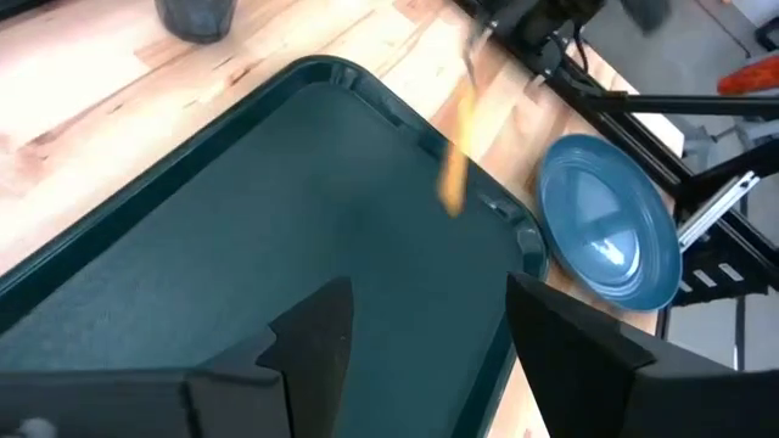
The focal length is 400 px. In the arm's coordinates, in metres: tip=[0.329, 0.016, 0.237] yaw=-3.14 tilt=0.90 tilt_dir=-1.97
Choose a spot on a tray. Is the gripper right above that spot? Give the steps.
Tray: pixel (287, 202)
Going straight down, the gripper lands at: (271, 371)
Error right in the image ≈ -0.006 m, after correcting for the viewing angle (in raw pixels, the point is right of the landing spot)
Error up in the image ≈ 0.147 m
Image right, in the arm's axes = (cos(yaw), sin(yaw)) = (cos(-3.14), sin(-3.14)) = (-1.000, -0.002)
Image up, in the arm's axes = (-sin(yaw), cos(yaw)) = (0.002, -1.000)
Move = error right * image right + error up * image up = -0.006 * (-1.000, -0.002) + 0.147 * (0.002, -1.000) = (0.006, -0.147) m
Target = tip + move = (0.329, 0.016) + (0.006, -0.147) = (0.335, -0.131) m
Distance to move = sqrt(0.006^2 + (-0.147)^2) = 0.147 m
Lined up (within 0.02 m)? 0.147 >= 0.02, so no
